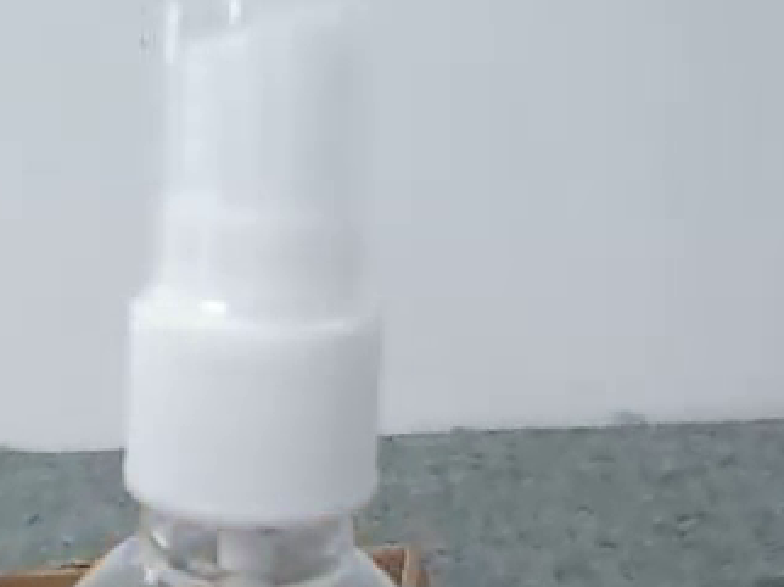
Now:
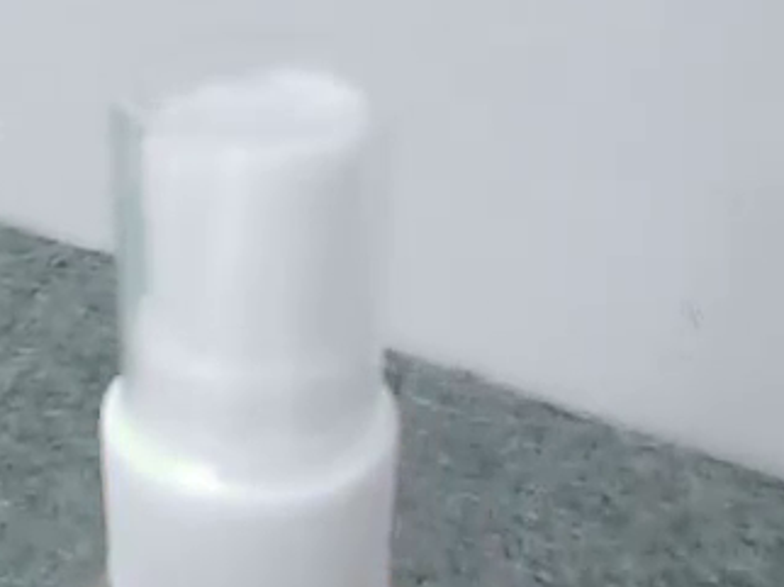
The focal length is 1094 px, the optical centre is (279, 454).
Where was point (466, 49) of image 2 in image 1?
[111, 259]
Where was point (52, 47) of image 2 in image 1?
out of view
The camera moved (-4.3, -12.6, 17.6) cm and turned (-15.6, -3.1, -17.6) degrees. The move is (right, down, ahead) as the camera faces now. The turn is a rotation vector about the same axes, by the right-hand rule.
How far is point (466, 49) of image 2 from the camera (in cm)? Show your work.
Same point in image 1: (111, 259)
Lens distortion: small
With the camera's turn undone = (111, 259) rotated by (15.6, 3.1, 17.6) degrees = (278, -104)
Parallax in x = 278 - 466 = -188 px
Pixels from centre = 278 - 279 = -1 px
Depth = (focal length * move right - pixels from centre * move ahead) / parallax = (1094 * (-4.3) - (-1) * 17.6) / (-188) = (-4704.2 - (-17.6)) / (-188) = -4686.6 / (-188) = 24.9 cm
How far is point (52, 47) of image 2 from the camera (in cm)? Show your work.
Same point in image 1: out of view, so can't triangulate
Depth by eye ≈ 31.5 cm
